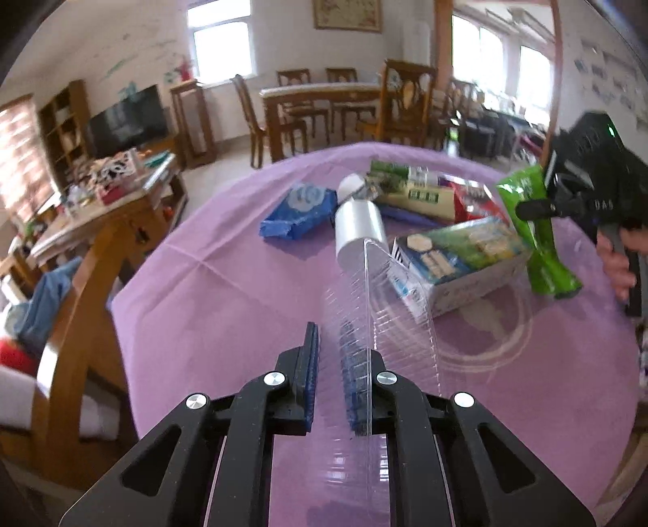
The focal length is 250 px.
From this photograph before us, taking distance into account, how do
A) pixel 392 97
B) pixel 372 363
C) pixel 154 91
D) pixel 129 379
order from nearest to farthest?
1. pixel 372 363
2. pixel 129 379
3. pixel 392 97
4. pixel 154 91

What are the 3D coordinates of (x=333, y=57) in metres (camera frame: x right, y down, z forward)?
(0.085, -2.727, 2.319)

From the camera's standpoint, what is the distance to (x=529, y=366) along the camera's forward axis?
128mm

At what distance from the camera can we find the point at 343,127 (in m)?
2.623

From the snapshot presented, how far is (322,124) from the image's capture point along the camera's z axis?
2.709 metres

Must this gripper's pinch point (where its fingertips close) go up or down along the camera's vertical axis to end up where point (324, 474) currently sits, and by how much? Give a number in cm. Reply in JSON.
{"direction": "down", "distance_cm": 7.3}

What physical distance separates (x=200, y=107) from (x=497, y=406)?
3.190 m

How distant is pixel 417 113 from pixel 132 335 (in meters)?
2.009

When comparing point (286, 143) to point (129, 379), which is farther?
point (286, 143)

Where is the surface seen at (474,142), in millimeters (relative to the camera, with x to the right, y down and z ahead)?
(1767, -1547, 2320)

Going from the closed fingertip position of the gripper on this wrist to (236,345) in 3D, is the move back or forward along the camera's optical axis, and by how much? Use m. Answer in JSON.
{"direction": "forward", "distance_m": 0.031}

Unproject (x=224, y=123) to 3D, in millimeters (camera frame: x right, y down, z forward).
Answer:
(-1294, -1897, 2607)

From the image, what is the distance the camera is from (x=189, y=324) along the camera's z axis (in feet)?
0.573

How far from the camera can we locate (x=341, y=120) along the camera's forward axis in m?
2.637

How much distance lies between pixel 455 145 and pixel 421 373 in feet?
10.815

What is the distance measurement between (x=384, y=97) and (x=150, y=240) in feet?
5.933

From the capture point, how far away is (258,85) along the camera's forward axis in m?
2.385

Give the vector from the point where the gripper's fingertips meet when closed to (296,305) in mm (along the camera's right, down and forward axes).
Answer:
(-22, -10, 52)

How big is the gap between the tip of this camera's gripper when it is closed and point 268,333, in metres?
0.055

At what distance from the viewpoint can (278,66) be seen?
2.271m

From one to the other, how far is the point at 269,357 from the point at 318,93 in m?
1.900

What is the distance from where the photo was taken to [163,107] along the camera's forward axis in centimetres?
200.6

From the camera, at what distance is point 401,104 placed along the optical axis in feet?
4.736

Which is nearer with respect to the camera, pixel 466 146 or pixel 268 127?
pixel 268 127

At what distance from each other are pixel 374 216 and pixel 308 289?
0.260ft

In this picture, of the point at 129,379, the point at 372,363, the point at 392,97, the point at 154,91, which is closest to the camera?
the point at 372,363

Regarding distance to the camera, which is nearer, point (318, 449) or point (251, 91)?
point (318, 449)
